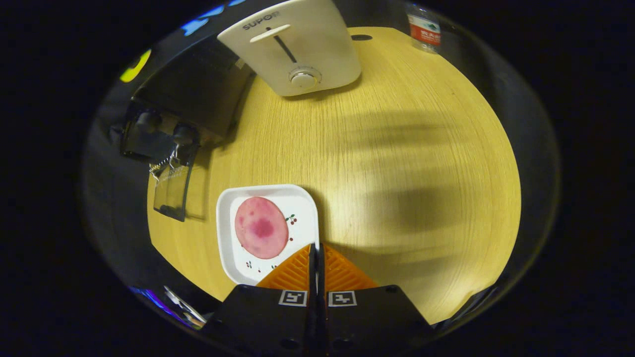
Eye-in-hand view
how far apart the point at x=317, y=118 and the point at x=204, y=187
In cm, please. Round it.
23 cm

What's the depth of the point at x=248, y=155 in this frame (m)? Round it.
0.20 m

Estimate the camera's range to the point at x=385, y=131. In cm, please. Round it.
15 cm

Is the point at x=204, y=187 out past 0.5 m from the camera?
No

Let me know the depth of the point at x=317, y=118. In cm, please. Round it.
18 cm

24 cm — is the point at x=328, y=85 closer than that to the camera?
Yes

